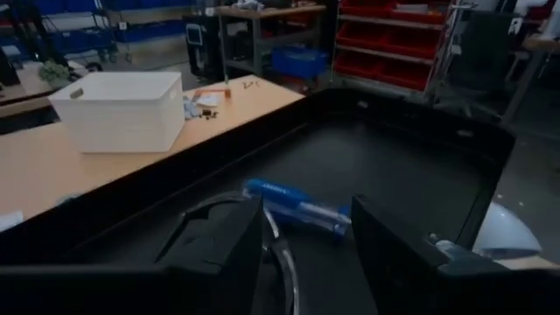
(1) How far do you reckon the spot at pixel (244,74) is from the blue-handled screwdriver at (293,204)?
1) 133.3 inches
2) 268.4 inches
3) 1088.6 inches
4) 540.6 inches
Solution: 1
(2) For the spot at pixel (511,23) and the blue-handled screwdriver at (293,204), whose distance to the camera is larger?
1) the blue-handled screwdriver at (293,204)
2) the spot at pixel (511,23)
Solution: 2
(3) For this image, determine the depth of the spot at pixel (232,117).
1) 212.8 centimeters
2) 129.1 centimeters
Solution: 2
